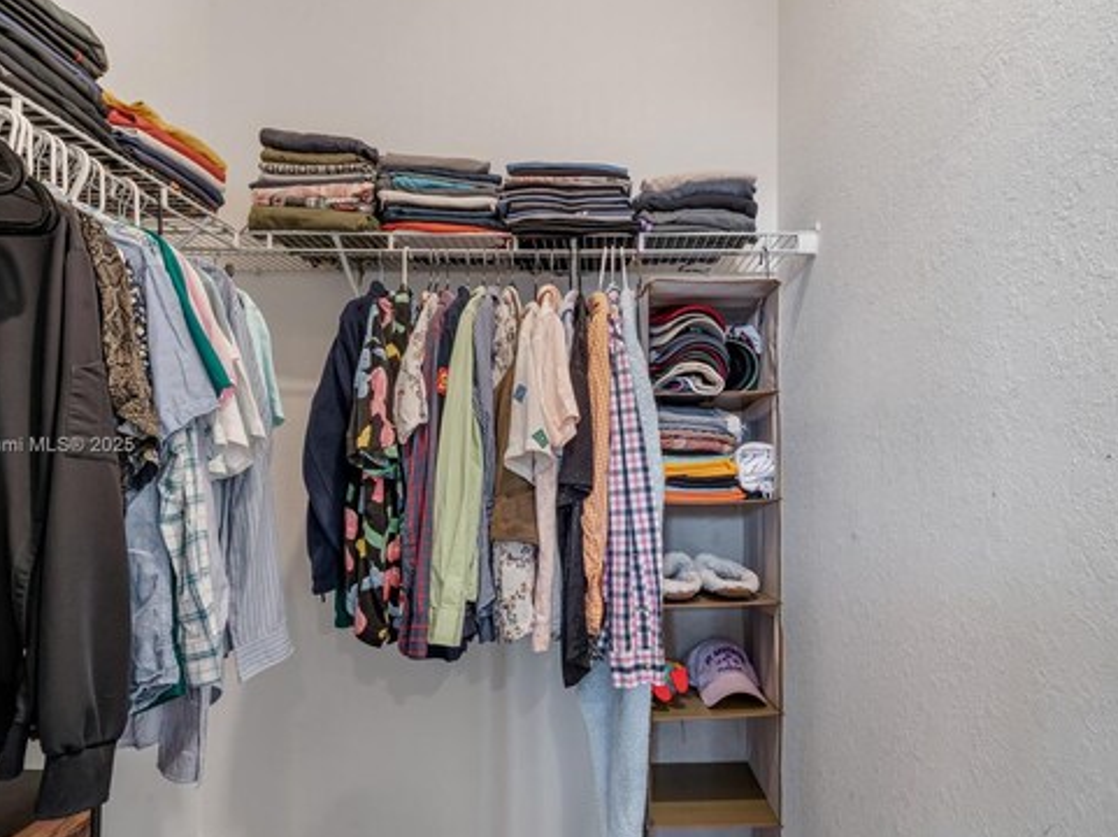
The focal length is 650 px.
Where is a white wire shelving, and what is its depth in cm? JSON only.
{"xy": [514, 254], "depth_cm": 134.7}
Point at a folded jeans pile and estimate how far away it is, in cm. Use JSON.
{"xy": [565, 198], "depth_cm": 129.6}
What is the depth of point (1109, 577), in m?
0.67
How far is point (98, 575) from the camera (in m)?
0.77
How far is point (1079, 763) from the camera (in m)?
0.70
